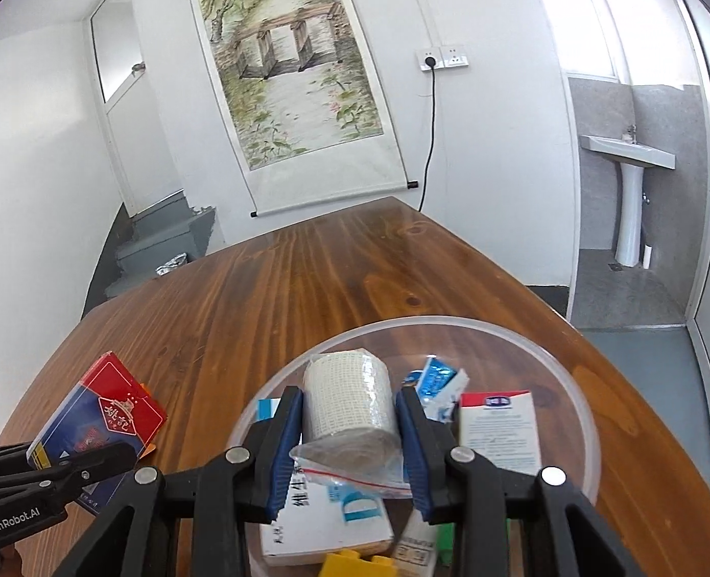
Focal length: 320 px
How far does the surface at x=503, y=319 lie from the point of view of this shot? The surface at x=503, y=319 sits about 27.5 cm away.
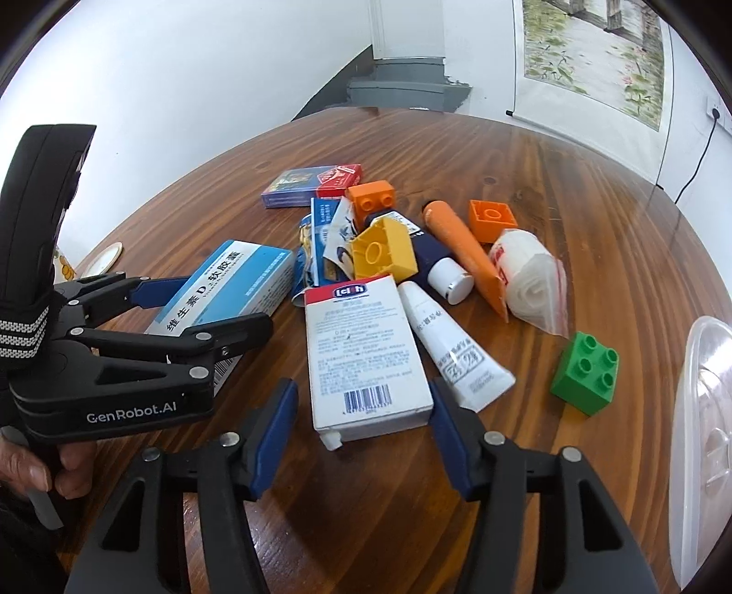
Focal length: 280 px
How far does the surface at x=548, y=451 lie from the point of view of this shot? The surface at x=548, y=451 sits about 9.6 cm away.
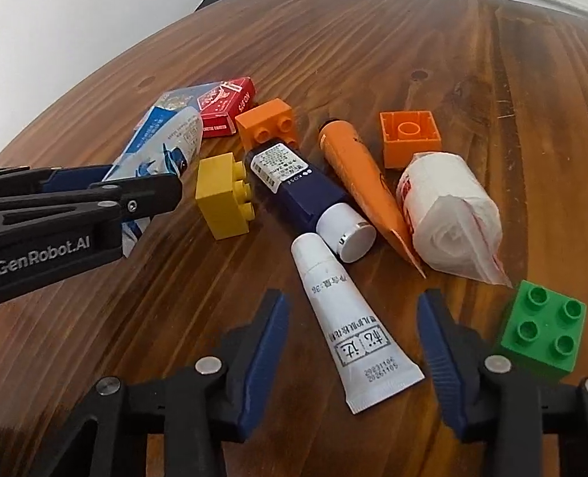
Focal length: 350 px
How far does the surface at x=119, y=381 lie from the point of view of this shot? The surface at x=119, y=381 sits about 7.6 cm away.
